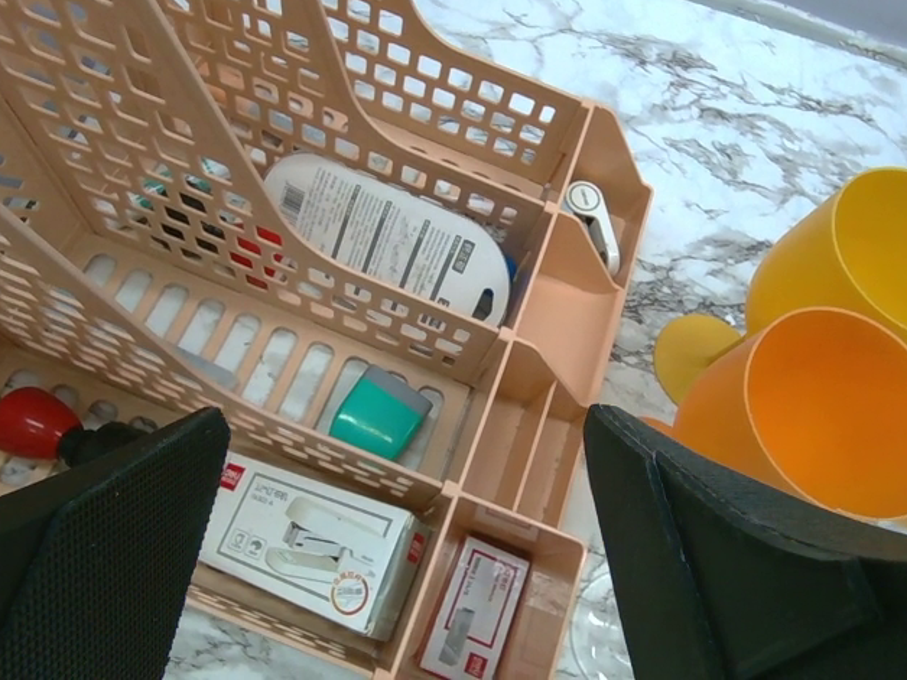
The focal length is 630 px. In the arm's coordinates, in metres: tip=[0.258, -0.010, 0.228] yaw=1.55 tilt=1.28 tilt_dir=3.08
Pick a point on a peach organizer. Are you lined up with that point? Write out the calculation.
Peach organizer: at (57, 123)
Where the gripper would land, going straight down: (368, 508)
Gap right in the picture ≈ -0.147 m
Gap up in the picture ≈ 0.157 m
Picture right, in the arm's axes = (cos(yaw), sin(yaw)) = (cos(1.55), sin(1.55)) = (0.021, 1.000)
Picture up, in the arm's axes = (-sin(yaw), cos(yaw)) = (-1.000, 0.021)
Move = gap right × picture right + gap up × picture up = -0.147 × (0.021, 1.000) + 0.157 × (-1.000, 0.021) = (-0.160, -0.144) m
Goal = tip + move = (0.258, -0.010) + (-0.160, -0.144) = (0.098, -0.154) m
Length of the move = √((-0.160)² + (-0.144)²) = 0.215 m
Lined up (within 0.02 m)? 0.215 ≥ 0.02, so no
